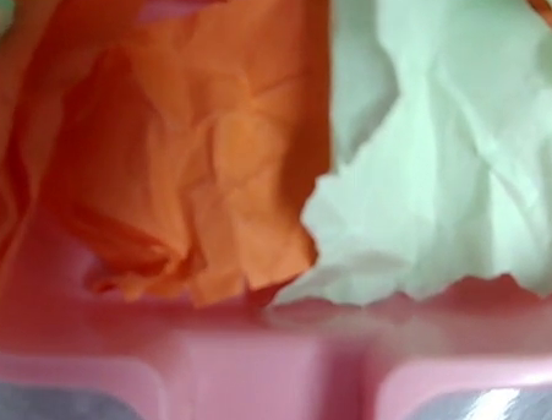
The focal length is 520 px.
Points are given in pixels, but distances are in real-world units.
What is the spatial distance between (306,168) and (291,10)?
2.4 cm

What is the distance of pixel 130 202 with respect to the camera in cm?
7.4

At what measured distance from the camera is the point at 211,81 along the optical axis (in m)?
0.07

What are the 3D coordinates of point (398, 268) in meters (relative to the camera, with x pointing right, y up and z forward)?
(0.018, -0.008, 0.074)

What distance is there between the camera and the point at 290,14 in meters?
0.07

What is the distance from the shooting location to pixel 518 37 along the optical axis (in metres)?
0.06

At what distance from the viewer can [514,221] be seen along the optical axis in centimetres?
6.8

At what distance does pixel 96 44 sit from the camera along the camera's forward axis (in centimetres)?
7.2

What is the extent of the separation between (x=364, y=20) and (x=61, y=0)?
43 millimetres

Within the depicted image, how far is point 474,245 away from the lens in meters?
0.07

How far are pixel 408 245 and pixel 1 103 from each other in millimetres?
63

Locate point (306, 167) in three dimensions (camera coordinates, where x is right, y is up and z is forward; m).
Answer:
(0.004, 0.006, 0.073)

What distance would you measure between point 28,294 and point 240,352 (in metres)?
0.03

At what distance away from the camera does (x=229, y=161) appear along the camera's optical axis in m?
0.07

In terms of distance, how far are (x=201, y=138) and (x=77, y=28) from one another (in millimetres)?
26

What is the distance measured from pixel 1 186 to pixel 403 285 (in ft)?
0.20

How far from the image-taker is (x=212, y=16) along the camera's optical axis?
7.4cm

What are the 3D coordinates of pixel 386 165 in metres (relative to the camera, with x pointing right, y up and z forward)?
(0.014, 0.006, 0.067)
